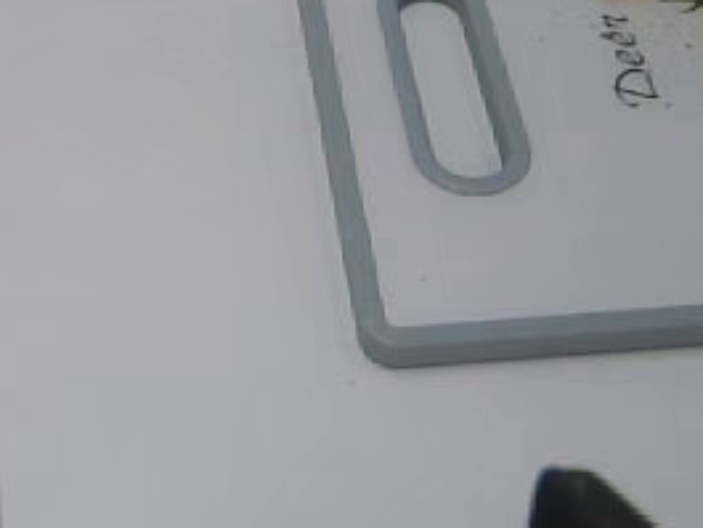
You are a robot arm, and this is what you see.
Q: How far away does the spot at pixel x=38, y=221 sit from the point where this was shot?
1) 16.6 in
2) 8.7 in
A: 1)
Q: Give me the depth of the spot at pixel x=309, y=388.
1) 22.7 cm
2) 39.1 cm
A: 2)
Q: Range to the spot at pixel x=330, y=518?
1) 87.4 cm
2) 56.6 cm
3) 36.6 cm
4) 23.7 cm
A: 3)
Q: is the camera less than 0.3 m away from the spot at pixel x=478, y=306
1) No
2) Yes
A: 1)
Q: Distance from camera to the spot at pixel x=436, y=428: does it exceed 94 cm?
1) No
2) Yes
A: 1)
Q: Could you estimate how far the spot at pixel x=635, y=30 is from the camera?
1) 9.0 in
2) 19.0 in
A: 2)
